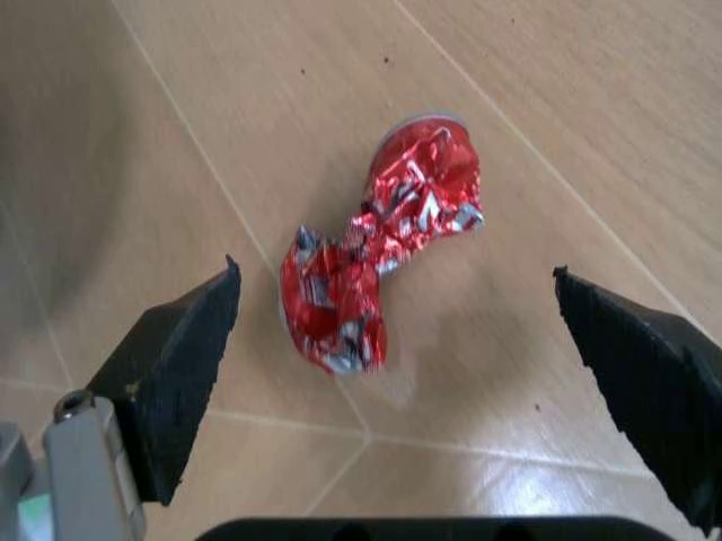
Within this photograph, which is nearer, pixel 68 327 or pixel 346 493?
pixel 346 493

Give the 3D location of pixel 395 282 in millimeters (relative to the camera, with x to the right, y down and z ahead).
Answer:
(21, 3, 200)

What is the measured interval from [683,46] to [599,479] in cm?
16.8

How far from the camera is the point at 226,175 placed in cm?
23.8

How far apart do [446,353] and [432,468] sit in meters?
0.043

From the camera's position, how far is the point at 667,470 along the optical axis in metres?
0.079

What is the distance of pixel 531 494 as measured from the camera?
0.169 meters

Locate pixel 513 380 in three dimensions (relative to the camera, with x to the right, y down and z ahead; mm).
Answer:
(77, 39, 179)

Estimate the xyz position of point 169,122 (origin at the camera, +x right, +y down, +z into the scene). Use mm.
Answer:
(-132, -81, 257)

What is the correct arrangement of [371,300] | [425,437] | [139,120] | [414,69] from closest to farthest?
1. [371,300]
2. [425,437]
3. [414,69]
4. [139,120]

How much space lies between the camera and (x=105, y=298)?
0.245 meters

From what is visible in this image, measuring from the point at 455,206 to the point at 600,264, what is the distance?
7.9 centimetres

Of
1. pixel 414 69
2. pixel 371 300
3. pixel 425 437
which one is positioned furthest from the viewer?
pixel 414 69

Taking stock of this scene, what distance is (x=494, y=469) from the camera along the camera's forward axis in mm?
174

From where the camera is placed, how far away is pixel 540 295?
0.182m

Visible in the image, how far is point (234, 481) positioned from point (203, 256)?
104 mm

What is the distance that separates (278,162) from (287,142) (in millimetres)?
11

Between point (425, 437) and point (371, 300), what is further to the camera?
point (425, 437)

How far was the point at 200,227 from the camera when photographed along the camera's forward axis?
0.236m

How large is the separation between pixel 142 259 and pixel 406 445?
0.192m

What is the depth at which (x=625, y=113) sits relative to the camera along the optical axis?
0.186 metres

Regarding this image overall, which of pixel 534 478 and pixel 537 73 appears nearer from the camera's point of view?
pixel 534 478

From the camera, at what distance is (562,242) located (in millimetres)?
184
